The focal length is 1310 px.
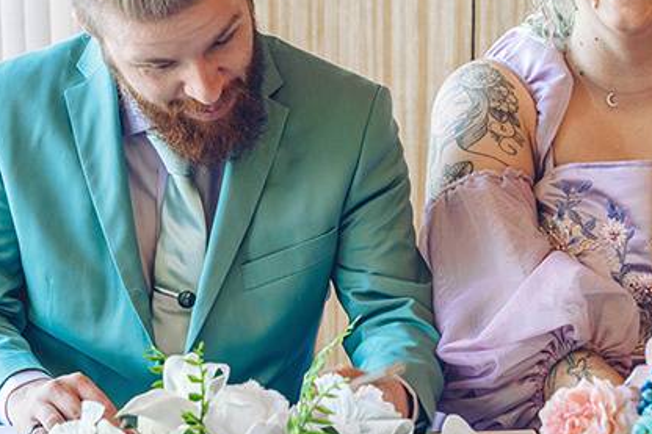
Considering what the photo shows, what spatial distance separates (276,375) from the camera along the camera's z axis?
1881mm

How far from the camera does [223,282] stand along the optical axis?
177 cm

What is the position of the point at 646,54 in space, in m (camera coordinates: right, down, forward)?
(0.51, -0.26, 2.05)

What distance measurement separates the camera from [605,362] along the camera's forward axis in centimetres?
175

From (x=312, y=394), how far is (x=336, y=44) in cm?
241

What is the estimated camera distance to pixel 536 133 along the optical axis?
2.01 metres

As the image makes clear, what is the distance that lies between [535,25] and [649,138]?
0.29 m

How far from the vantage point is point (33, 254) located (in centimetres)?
180

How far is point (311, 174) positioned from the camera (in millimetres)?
1813

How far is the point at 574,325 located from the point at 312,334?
403 mm

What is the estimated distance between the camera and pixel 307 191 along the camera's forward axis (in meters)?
1.81

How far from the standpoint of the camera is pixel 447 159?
6.34ft

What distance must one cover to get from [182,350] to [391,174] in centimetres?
38

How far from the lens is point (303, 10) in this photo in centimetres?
326

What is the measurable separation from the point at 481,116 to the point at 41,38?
61.3 inches

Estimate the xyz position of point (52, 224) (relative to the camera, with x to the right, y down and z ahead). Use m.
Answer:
(-0.37, 0.01, 1.80)

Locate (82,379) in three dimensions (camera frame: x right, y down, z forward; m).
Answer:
(-0.28, 0.19, 1.54)

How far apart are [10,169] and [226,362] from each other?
1.30 feet
